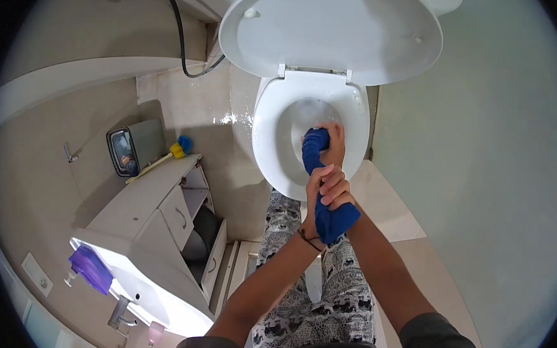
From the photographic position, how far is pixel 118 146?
2.430ft

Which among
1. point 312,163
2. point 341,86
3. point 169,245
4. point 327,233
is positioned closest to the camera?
point 327,233

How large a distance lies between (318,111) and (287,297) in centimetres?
64.9

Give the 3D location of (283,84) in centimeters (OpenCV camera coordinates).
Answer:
(1.2, -24.1, 49.6)

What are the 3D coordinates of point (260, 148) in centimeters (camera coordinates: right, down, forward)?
(-5.3, -7.8, 59.3)

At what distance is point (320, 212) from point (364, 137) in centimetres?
37.1

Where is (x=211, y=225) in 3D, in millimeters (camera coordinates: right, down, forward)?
(-385, 293, 1068)

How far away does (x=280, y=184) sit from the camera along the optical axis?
64.3cm

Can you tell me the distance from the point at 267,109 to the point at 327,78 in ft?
0.618

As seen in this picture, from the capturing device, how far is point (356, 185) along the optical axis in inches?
43.24

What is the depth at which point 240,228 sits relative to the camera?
49.27 inches

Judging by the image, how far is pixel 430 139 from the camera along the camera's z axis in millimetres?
642

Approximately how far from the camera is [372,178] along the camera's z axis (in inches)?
41.23

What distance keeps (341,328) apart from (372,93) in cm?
97.6

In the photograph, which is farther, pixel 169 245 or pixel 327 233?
pixel 169 245

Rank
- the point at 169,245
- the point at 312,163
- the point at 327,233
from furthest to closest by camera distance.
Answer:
1. the point at 169,245
2. the point at 312,163
3. the point at 327,233

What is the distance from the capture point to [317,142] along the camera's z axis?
40.8cm

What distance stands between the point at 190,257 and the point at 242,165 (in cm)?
55.3

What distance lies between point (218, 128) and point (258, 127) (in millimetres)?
485

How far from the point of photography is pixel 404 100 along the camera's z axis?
2.160ft

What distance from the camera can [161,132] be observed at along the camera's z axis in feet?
3.195

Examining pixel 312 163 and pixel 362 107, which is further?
pixel 362 107
